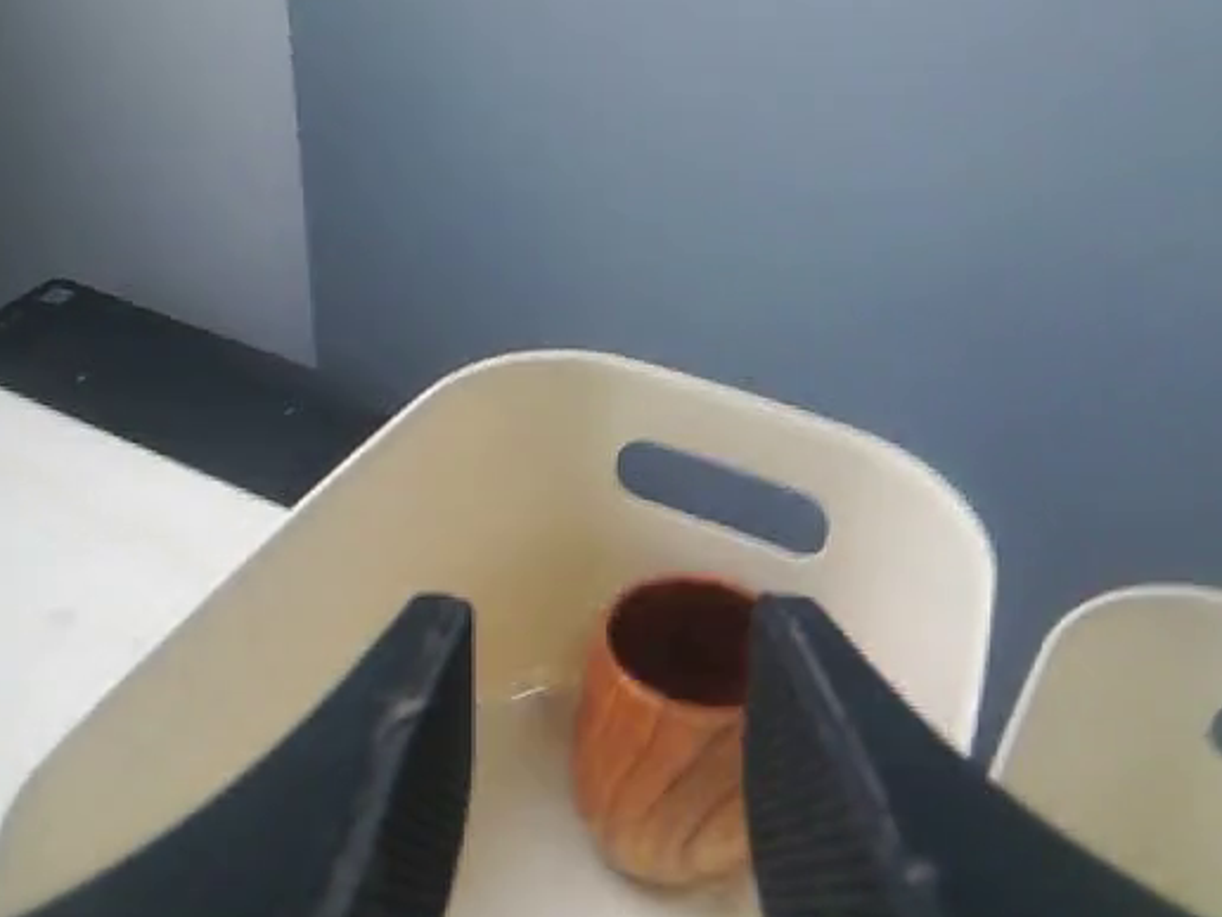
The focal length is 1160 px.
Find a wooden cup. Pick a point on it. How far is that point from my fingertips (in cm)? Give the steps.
Where the fingertips would meet: pixel (616, 675), depth ≈ 12.0 cm
Wooden cup: pixel (664, 676), depth ≈ 38.6 cm
Ahead = object depth - fingertip depth = 38.6 - 12.0 = 26.6 cm
Right of the fingertips ≈ 1.5 cm
Down from the fingertips ≈ 7.1 cm
Straight-line distance = sqrt(ahead^2 + right^2 + down^2) = sqrt(26.6^2 + 1.5^2 + 7.1^2) = 27.6 cm
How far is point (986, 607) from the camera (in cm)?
31.5
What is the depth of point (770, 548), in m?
0.398
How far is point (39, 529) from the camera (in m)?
0.501
